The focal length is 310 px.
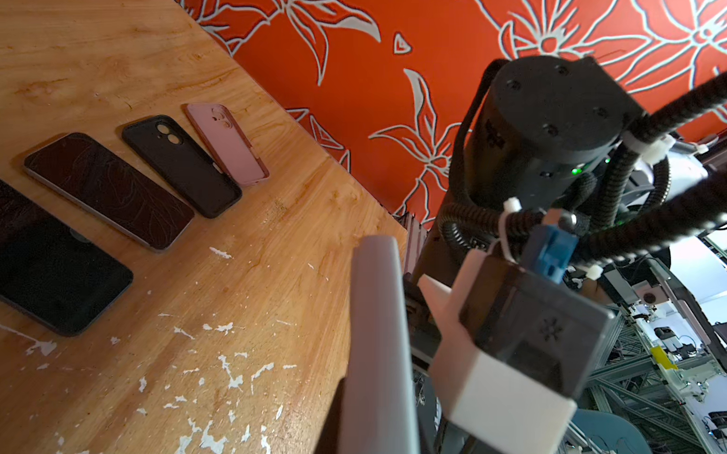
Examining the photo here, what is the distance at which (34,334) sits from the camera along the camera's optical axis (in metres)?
0.257

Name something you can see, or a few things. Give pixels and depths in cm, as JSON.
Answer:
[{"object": "black phone case", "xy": [181, 165], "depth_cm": 42.4}, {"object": "pink phone case", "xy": [227, 145], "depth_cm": 50.4}, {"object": "large bare dark phone", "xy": [18, 253], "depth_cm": 26.8}]

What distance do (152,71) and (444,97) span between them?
544 mm

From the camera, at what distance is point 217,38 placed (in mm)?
708

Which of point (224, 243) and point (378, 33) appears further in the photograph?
point (378, 33)

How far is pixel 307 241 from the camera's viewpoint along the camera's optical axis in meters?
0.525

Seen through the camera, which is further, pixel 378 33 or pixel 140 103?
pixel 378 33

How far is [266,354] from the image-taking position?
0.380m

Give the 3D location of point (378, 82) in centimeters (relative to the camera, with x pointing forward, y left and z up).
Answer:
(69.0, -3.4, 30.3)

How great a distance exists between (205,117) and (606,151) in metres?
0.533

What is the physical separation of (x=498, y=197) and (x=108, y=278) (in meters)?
0.346

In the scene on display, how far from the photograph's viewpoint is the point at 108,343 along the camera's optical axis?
0.286m

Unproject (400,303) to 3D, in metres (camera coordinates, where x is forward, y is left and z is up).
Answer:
(0.076, -0.009, -0.017)

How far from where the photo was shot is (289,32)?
67.2 centimetres

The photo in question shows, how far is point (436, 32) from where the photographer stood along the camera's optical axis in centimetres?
61.5

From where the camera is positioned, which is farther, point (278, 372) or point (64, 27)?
point (64, 27)

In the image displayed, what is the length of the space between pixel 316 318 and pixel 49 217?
1.005 feet

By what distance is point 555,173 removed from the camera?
13.9 cm
